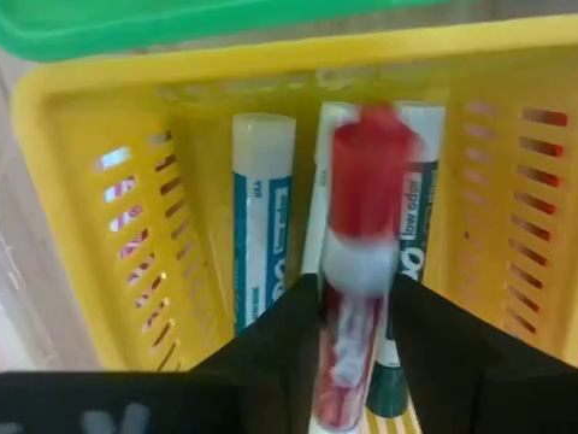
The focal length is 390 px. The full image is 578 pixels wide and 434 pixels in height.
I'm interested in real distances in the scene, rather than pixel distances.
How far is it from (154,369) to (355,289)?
0.063 metres

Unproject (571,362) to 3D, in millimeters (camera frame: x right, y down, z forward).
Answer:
(73, 37, 95)

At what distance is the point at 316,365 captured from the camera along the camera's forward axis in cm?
9.0

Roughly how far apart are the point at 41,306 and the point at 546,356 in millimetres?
160

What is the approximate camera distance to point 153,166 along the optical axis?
0.360ft

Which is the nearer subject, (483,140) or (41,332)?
(483,140)

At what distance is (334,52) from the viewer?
0.064 meters

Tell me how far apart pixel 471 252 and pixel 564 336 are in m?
0.044

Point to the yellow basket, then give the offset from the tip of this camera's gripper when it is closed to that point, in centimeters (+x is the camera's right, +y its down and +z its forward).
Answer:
(76, 229), offset (-6.1, -1.7, -2.7)

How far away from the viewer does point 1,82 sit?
12.2 cm

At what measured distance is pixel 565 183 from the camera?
0.085m

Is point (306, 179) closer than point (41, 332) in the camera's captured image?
Yes

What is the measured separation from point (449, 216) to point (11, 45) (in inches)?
4.99

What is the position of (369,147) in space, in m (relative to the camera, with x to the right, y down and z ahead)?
(0.016, -0.014, 0.076)

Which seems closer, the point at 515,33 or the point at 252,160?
the point at 515,33

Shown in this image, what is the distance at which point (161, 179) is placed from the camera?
4.49 inches

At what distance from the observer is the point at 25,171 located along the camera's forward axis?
0.131 metres

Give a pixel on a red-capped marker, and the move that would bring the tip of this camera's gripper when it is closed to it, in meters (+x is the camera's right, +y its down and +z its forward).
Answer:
(354,241), offset (-0.004, -0.014, -0.024)

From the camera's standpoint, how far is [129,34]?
66 mm
